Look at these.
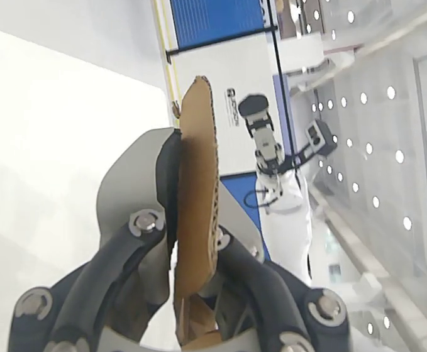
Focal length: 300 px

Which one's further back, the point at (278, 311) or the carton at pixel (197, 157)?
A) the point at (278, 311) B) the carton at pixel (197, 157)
B
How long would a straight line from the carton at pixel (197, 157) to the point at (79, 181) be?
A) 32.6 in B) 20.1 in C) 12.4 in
C
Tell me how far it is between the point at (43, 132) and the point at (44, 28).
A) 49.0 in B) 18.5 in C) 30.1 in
A
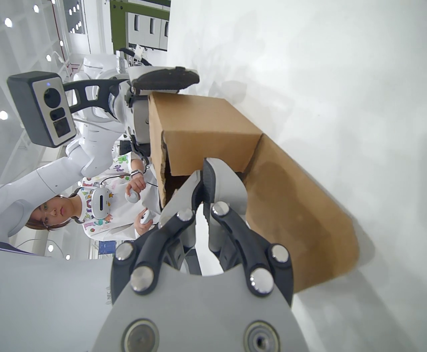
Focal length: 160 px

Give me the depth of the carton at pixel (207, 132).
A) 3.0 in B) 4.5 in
B
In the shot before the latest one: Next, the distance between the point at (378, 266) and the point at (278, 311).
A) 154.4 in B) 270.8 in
B
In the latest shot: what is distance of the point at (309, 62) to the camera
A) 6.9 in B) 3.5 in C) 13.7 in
B
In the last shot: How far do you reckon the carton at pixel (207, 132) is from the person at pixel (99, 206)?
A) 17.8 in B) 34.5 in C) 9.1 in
B
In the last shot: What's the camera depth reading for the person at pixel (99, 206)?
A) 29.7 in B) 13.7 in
A
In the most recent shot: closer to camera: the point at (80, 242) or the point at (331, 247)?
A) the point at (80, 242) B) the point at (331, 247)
B
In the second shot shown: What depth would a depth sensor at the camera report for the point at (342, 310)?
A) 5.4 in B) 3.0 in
B
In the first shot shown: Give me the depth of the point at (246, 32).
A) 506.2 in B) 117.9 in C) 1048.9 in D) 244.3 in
B
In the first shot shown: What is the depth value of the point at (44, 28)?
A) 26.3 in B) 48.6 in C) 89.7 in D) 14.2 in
B
